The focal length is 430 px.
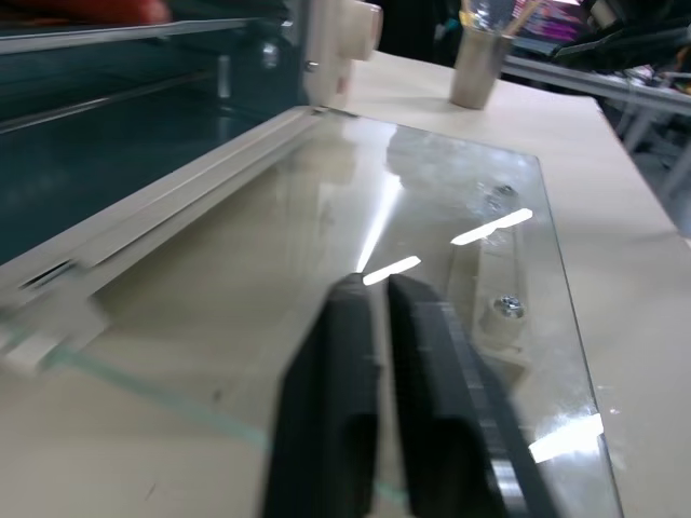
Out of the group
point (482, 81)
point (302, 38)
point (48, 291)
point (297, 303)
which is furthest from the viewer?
point (482, 81)

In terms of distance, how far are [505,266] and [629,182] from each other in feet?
0.936

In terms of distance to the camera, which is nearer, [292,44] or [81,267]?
[81,267]

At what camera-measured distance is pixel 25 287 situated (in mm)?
122

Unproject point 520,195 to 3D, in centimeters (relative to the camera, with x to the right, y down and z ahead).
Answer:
(13.2, -4.9, 31.9)

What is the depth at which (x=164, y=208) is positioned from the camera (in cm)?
16.4

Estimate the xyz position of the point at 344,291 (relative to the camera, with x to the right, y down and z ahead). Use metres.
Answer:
(0.000, 0.006, 0.082)

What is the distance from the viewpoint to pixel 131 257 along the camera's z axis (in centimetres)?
15.3

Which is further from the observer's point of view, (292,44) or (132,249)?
(292,44)

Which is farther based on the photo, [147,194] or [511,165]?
[511,165]

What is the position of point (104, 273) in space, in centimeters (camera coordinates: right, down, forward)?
(-8.2, 0.4, 14.3)

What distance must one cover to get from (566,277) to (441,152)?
0.166m

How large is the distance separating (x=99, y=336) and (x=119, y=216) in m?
0.042

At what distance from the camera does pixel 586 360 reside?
188mm

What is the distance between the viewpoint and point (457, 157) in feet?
1.188

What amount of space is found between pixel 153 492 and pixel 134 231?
0.085 metres

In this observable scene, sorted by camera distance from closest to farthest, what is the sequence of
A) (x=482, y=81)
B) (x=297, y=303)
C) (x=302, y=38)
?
1. (x=297, y=303)
2. (x=302, y=38)
3. (x=482, y=81)

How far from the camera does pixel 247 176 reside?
220mm

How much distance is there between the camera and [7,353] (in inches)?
4.68

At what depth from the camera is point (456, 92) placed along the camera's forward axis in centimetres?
56.9

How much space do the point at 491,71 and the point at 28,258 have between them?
552 millimetres

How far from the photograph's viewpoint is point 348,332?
70mm

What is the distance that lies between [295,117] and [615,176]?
336 mm
